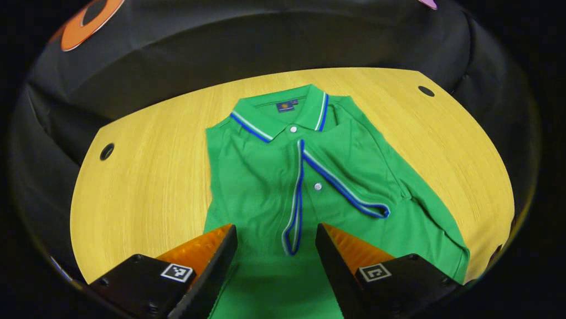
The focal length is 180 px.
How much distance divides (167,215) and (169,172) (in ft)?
0.263

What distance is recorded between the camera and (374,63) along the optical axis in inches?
13.64

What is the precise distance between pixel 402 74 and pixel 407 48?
0.334 feet

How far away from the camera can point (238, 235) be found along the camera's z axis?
17.4 centimetres

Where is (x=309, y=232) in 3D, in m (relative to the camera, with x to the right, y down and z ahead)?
(0.028, 0.088, 0.171)

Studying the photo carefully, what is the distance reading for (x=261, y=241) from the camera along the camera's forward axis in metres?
0.169

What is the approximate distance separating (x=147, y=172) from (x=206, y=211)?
0.156 m

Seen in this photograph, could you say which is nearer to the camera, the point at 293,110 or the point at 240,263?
the point at 240,263

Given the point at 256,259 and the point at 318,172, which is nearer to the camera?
the point at 256,259

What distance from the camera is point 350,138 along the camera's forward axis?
23.2 centimetres

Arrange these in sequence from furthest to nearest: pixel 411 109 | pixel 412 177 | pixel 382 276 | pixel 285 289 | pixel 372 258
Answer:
pixel 411 109
pixel 412 177
pixel 285 289
pixel 372 258
pixel 382 276

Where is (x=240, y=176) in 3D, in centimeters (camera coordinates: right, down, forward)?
(-5.5, 2.4, 22.1)

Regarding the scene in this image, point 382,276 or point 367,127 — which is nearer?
point 382,276

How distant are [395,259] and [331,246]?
0.165 ft

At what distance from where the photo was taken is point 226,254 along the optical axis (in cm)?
10.6

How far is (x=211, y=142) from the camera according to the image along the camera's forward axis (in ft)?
0.854

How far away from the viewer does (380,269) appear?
6.2 cm

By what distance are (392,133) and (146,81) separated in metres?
0.502

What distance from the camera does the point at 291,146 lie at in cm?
23.2

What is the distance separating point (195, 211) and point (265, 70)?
1.096 feet

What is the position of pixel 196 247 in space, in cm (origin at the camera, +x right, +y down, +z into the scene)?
(-5.8, 6.7, 9.5)

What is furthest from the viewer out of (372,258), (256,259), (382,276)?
(256,259)

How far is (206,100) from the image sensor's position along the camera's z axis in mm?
345
